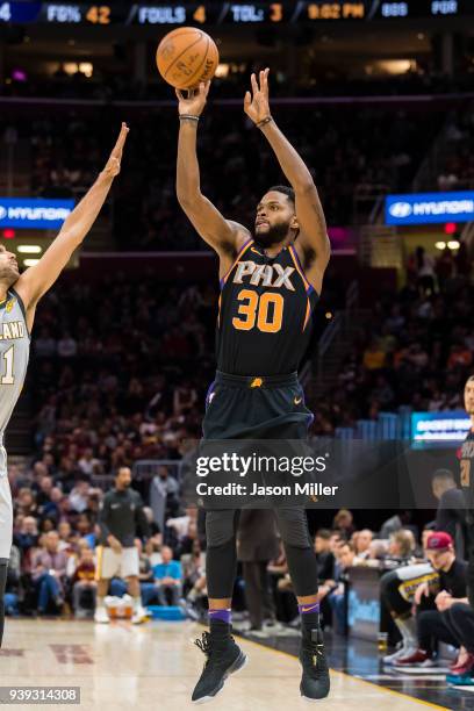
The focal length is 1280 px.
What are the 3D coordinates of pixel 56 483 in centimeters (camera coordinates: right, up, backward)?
(-319, -226, -2259)

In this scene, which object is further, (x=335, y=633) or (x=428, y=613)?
(x=335, y=633)

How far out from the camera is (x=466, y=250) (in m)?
29.2

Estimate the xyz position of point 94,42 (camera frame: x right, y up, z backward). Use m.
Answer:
(-4.21, 9.26, -37.88)

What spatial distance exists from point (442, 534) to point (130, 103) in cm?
2427

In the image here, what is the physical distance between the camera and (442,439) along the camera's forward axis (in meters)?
19.4

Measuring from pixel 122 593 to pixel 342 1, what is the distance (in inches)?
780

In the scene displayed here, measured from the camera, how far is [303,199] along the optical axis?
6820 millimetres

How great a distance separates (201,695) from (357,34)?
3263 centimetres

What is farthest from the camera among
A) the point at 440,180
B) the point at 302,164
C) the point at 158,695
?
the point at 440,180

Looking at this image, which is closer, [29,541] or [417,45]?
[29,541]

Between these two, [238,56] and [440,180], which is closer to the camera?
[440,180]

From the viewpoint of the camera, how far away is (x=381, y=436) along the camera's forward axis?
21.5 metres

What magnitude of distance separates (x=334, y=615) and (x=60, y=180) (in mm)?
19070

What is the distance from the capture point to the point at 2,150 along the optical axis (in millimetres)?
33969

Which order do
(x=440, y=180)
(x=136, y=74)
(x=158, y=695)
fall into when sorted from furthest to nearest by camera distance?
(x=136, y=74), (x=440, y=180), (x=158, y=695)

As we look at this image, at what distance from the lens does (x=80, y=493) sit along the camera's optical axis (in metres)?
21.5

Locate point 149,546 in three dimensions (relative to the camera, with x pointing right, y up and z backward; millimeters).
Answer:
(-1309, -2853, -19125)

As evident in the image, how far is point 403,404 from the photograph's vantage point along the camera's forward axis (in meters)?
24.0

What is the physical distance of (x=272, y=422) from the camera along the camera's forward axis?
6.82 meters

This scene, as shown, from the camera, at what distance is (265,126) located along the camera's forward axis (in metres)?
6.88

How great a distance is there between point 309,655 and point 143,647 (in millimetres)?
7337

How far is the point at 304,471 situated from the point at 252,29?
1201 inches
